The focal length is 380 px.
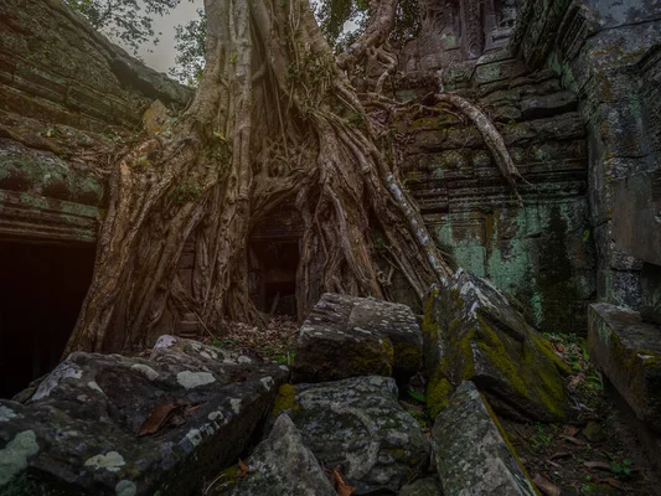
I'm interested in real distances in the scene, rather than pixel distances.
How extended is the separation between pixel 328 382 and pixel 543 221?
278cm

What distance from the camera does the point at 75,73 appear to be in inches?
142

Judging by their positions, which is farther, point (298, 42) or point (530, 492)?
point (298, 42)

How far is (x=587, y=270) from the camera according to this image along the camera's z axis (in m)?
3.35

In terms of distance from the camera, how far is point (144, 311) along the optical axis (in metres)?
2.81

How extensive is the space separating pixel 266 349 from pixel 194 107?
2.53 m

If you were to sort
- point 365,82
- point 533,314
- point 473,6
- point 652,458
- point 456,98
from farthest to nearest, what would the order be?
1. point 473,6
2. point 365,82
3. point 456,98
4. point 533,314
5. point 652,458

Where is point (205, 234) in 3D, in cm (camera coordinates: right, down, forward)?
(-112, -12, 336)

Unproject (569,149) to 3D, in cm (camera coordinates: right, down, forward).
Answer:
(220, -91, 353)

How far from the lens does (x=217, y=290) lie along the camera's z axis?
3218 mm

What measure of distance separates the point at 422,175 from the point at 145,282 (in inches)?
107

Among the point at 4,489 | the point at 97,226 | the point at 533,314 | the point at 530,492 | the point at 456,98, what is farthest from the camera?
the point at 456,98

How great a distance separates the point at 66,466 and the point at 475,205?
11.8ft

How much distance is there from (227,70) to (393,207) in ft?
8.04

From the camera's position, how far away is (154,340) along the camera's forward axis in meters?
2.82

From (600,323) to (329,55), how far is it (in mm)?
4101

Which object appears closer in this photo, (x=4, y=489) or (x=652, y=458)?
(x=4, y=489)

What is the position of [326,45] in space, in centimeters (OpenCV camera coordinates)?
(-5, -249, 465)

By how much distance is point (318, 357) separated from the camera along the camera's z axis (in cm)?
184

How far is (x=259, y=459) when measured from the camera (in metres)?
1.22

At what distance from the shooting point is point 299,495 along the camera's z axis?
3.57 feet

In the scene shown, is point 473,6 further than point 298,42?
Yes

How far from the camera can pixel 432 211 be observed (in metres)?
3.80
